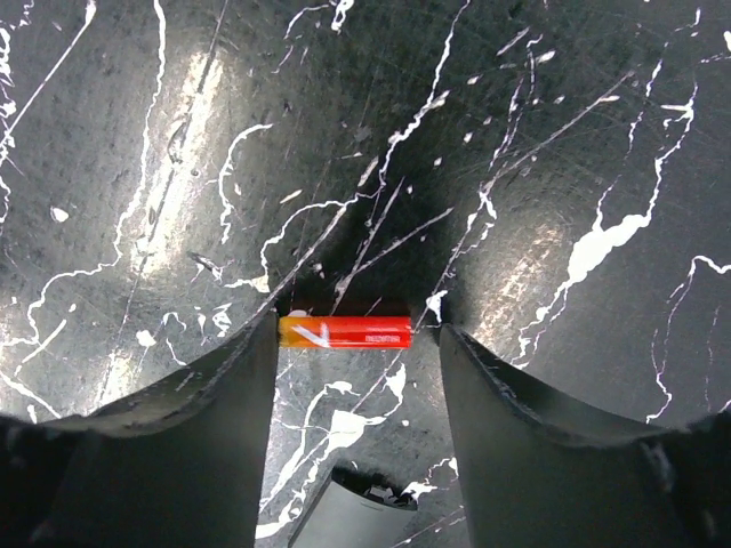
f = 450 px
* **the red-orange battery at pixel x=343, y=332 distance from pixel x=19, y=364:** 12.5cm
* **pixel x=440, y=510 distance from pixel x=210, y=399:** 13.8cm
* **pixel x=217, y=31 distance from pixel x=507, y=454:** 12.2cm
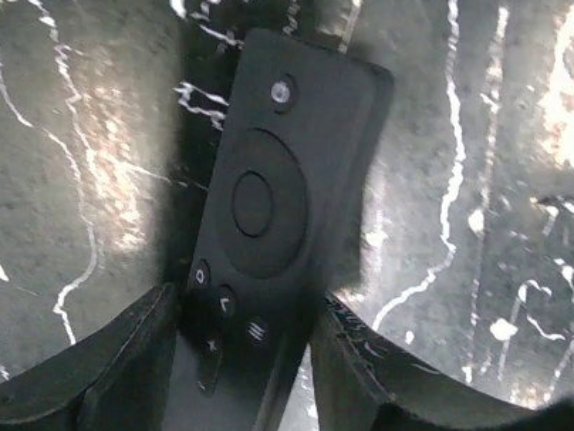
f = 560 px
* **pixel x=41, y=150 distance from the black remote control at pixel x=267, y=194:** 6.0cm
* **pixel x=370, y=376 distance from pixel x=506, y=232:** 7.8cm
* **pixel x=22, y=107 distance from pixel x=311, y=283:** 8.1cm
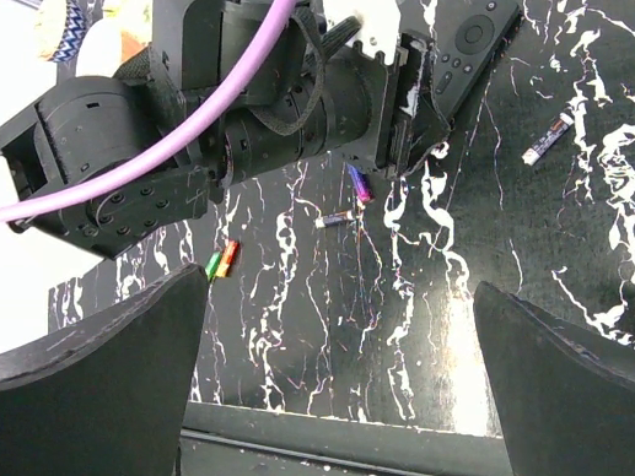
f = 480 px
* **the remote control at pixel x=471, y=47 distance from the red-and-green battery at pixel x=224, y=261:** 33.4cm
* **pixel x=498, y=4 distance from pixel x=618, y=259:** 21.8cm
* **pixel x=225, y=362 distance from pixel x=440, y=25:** 40.8cm
